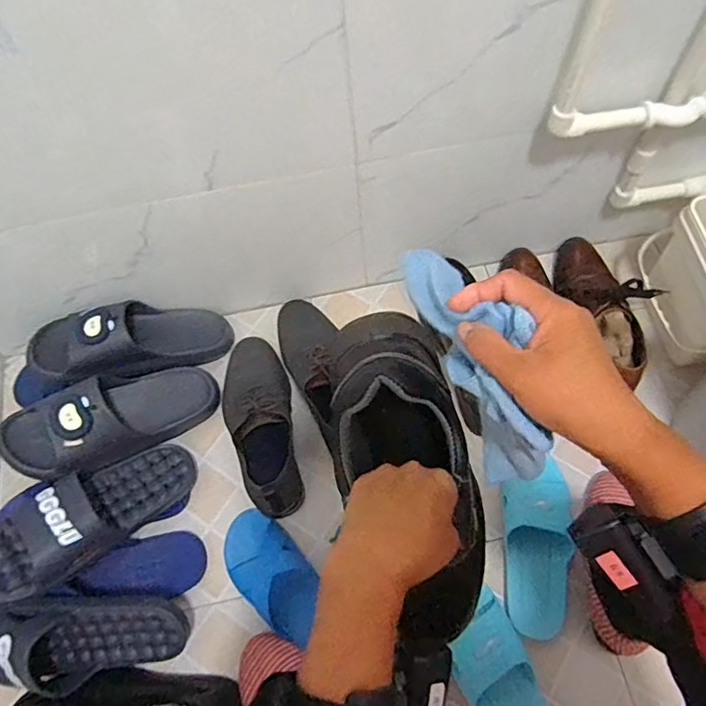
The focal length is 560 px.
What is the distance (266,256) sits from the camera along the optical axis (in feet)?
2.92

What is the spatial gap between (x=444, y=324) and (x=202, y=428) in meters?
0.58

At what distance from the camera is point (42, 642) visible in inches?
27.31

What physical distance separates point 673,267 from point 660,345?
0.13m

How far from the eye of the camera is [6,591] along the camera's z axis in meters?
0.67

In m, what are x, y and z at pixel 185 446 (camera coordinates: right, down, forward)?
(-0.252, 0.141, 0.853)

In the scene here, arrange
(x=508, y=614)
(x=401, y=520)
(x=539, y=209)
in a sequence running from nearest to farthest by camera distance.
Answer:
(x=401, y=520) → (x=508, y=614) → (x=539, y=209)

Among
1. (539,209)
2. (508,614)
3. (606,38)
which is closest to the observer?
(606,38)

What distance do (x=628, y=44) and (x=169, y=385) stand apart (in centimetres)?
72.2

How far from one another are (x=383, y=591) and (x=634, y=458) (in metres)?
0.15

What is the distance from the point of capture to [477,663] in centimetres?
67.8

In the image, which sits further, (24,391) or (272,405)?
(24,391)

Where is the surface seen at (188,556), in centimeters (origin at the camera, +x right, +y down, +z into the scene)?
(-23.2, 28.8, 79.3)

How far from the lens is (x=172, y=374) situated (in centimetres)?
84.3

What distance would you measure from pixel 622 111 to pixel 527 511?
1.706 ft

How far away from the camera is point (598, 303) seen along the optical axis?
0.82 meters

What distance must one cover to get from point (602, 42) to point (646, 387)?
542 mm

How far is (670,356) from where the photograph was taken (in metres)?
0.85

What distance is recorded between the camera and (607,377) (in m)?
0.30

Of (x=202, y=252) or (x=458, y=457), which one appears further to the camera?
(x=202, y=252)

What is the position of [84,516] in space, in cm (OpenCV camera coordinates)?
(-32.7, 20.1, 69.4)

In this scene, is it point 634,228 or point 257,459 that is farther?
point 634,228

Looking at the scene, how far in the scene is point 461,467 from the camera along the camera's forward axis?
404mm
